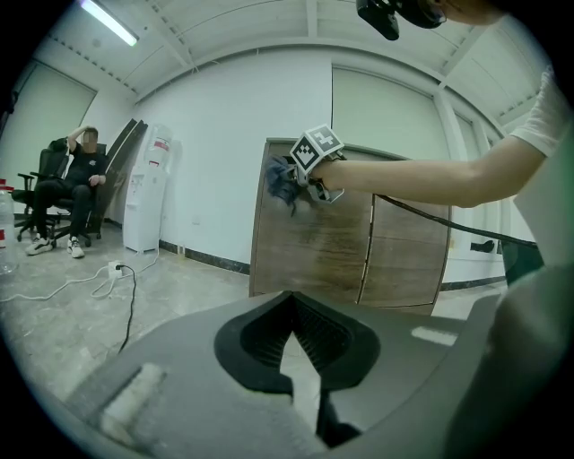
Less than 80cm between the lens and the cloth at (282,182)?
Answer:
yep
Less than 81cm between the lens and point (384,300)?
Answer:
yep
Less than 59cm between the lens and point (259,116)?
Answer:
nope
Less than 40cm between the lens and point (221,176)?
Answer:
nope
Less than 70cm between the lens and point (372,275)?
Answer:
yep
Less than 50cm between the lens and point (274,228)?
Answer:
yep
